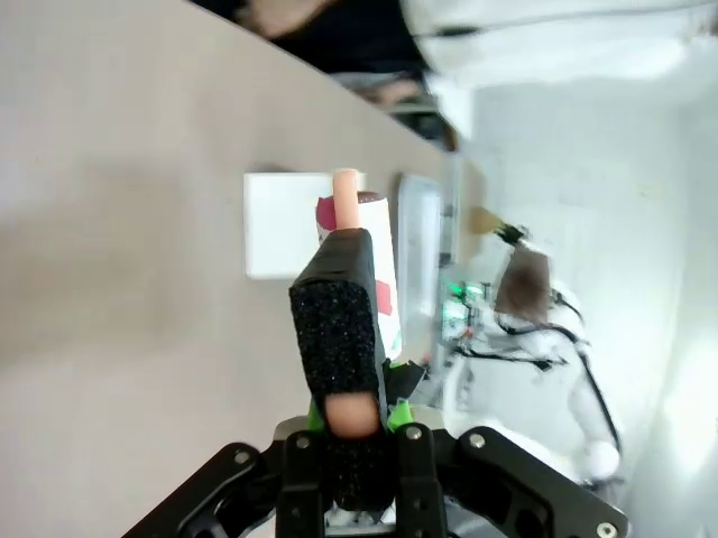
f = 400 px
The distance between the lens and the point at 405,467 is 9.5 cm.
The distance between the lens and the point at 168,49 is 25.2 cm.
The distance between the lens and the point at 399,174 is 79.0 cm.
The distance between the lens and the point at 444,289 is 221.1 cm.
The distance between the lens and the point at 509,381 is 390.5 cm.
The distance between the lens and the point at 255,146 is 37.5 cm.
